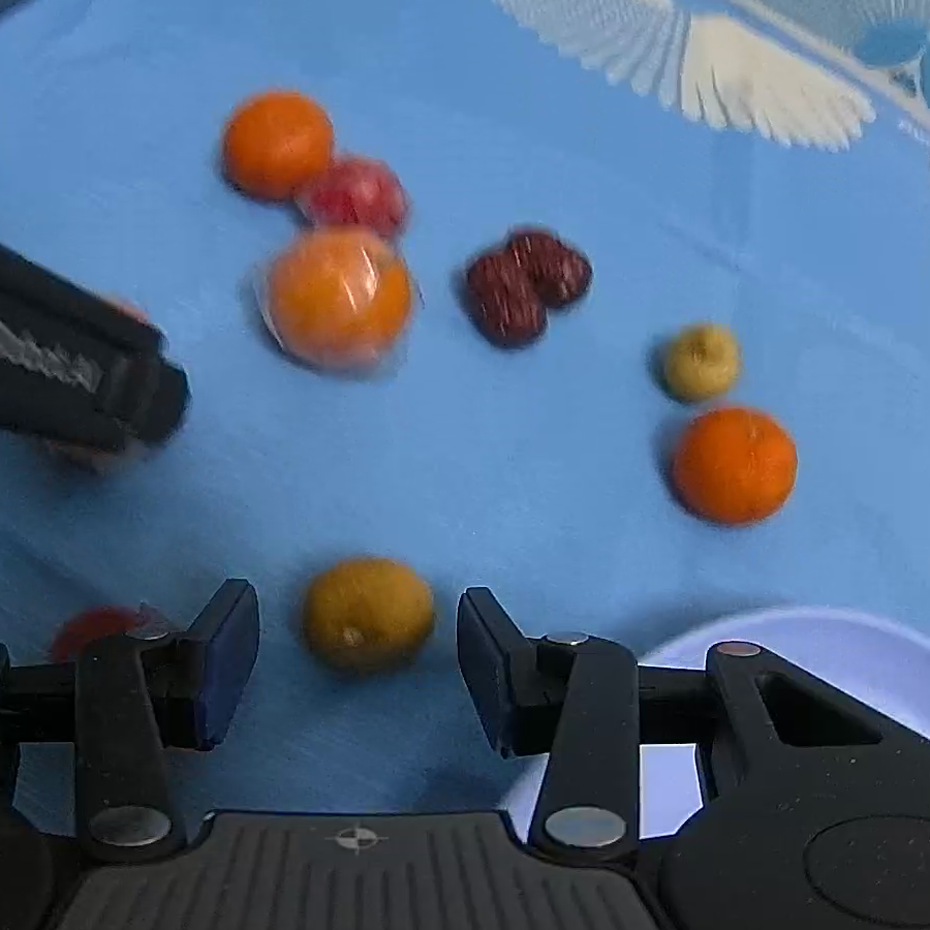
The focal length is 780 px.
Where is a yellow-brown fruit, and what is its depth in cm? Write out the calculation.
Pixel: (369, 615)
Opposite edges: (301, 616), (436, 616)
Span in the image = 436 − 301 = 135 px
Real span ≈ 2.9 cm
Distance from the camera = focal length × real span ÷ span in the image = 780 × 2.9 ÷ 135 = 16.8 cm
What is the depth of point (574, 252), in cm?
24.6
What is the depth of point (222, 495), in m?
0.192
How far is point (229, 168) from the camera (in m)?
0.249
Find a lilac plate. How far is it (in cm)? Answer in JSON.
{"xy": [884, 659], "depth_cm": 16.2}
